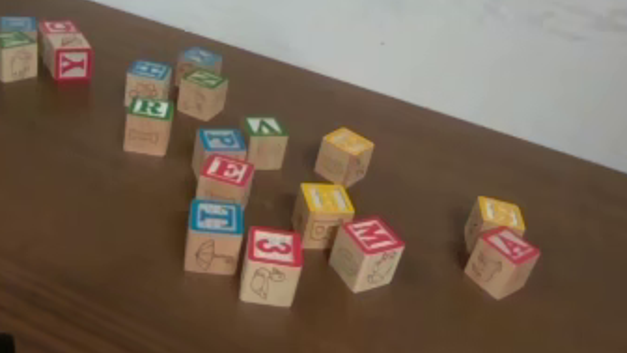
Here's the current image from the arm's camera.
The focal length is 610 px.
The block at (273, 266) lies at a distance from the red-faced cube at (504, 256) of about fifteen centimetres.
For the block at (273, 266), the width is three centimetres.
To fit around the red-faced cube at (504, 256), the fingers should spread four centimetres.
